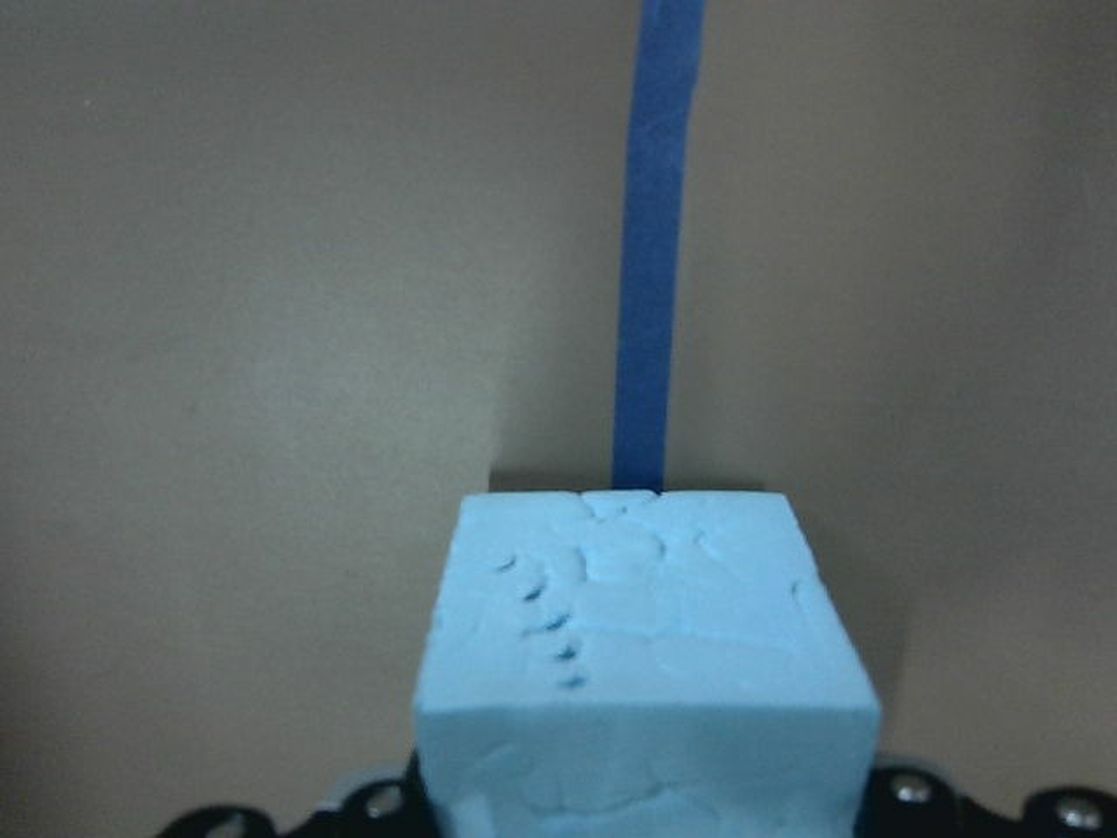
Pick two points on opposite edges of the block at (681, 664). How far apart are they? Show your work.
True size ~ 5.7 cm
Endpoints: (423, 664), (859, 664)
Apparent size = 859 - 423 = 436 px
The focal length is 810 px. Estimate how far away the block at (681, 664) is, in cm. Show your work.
Depth = focal length * true size / apparent size = 810 * 5.7 / 436 = 10.6 cm
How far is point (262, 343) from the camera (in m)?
0.153
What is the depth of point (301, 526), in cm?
16.5
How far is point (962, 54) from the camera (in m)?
0.127
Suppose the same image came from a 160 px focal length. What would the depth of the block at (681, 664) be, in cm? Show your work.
Depth = focal length * true size / apparent size = 160 * 5.7 / 436 = 2.1 cm
